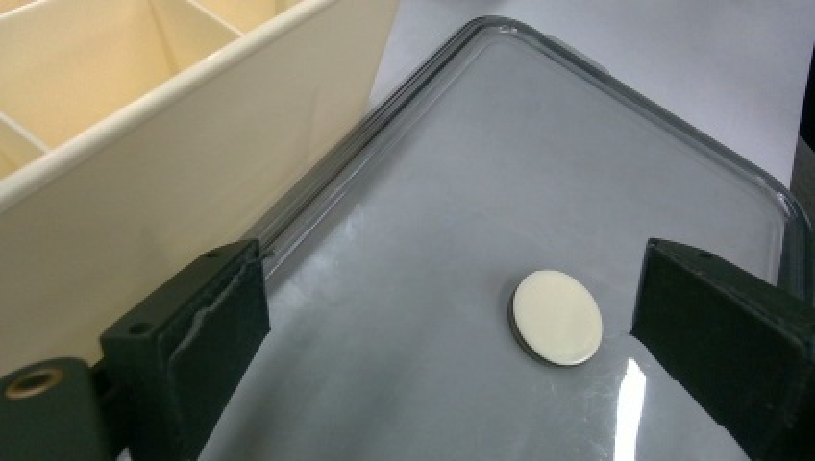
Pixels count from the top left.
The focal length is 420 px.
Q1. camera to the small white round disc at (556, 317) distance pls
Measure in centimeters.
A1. 15.0 centimeters

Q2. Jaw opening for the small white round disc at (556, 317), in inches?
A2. 1.4 inches

